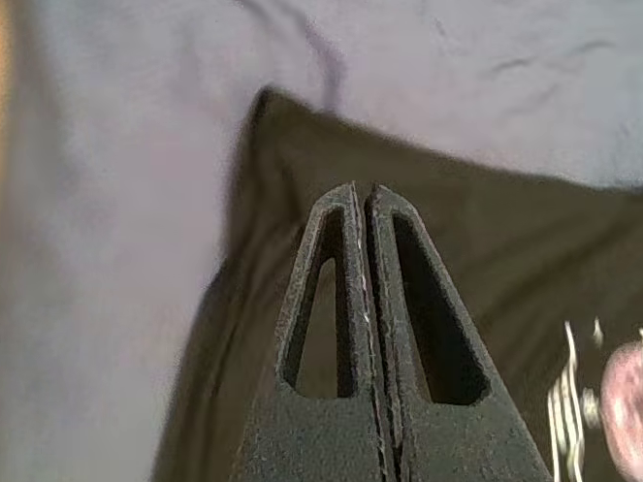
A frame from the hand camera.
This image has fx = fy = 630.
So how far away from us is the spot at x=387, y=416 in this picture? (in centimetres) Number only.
8.3
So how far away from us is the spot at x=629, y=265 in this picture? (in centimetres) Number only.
58.5
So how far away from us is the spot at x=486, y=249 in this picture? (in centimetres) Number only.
53.5
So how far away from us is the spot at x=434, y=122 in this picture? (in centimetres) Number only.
56.6
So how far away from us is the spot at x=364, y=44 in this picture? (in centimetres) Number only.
56.3
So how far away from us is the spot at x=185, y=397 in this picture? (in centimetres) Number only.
41.1
